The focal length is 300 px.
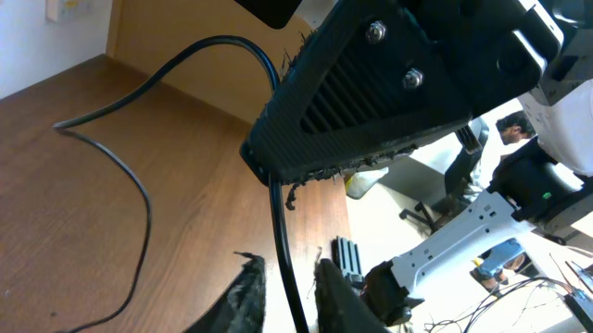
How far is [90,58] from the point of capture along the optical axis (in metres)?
0.792

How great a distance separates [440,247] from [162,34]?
83.0 cm

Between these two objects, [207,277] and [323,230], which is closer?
[207,277]

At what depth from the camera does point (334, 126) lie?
90mm

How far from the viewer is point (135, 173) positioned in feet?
1.944

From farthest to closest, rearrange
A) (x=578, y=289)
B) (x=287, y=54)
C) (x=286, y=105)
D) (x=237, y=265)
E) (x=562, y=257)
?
(x=562, y=257) > (x=578, y=289) > (x=287, y=54) > (x=237, y=265) > (x=286, y=105)

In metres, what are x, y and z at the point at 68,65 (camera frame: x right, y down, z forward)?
(-0.548, -0.244, 0.712)

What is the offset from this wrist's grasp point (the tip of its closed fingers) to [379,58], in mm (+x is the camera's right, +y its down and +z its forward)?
(28, -69, 3)

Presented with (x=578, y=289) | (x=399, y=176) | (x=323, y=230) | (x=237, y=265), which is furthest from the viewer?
(x=399, y=176)

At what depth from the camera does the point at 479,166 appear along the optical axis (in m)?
2.207

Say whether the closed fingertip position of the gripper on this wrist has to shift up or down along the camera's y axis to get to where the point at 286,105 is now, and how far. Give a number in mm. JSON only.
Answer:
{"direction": "up", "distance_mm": 51}

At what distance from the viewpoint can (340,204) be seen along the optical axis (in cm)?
85.9

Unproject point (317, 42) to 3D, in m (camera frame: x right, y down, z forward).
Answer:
(0.006, -0.038, 0.092)

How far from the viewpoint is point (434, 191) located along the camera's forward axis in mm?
2958

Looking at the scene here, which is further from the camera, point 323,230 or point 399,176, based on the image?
point 399,176

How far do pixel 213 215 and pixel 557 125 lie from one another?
54.9 cm

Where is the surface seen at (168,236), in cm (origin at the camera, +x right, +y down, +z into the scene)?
(-22.7, 12.2, 52.8)

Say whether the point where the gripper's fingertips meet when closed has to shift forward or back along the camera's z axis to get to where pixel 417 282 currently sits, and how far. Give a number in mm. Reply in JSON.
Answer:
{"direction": "forward", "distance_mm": 365}

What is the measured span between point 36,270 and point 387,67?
510mm

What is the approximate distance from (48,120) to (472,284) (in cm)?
281.2

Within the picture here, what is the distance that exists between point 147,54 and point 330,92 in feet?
3.004

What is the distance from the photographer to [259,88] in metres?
0.865

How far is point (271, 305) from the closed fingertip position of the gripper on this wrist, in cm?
48.1

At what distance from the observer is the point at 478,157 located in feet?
7.309

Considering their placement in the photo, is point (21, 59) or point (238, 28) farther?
point (238, 28)

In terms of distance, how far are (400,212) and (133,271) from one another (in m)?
2.591

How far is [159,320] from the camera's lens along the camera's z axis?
42.3 centimetres
